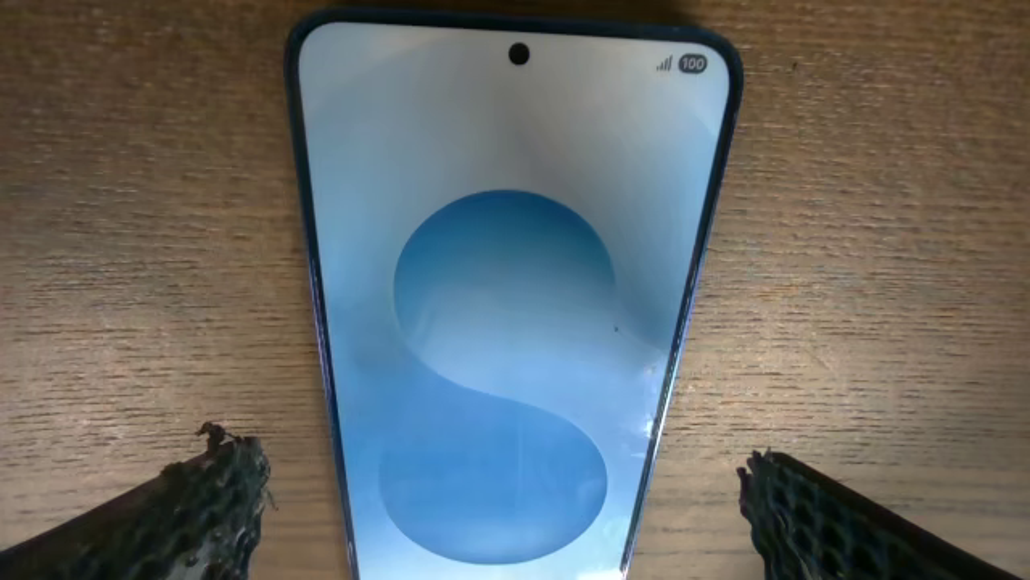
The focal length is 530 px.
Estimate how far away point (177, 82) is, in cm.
9.4
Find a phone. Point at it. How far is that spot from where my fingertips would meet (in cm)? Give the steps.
Where the fingertips would meet: pixel (510, 475), depth ≈ 9.5 cm
Phone: pixel (512, 142), depth ≈ 9.4 cm
Forward = object depth − fingertip depth = 9.4 − 9.5 = -0.1 cm
Right of the fingertips ≈ 0.0 cm
Down from the fingertips ≈ -6.0 cm
Total distance = √(forward² + right² + down²) = √((-0.1)² + 0.0² + (-6.0)²) = 6.0 cm
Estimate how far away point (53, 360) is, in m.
0.12
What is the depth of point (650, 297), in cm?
10.8
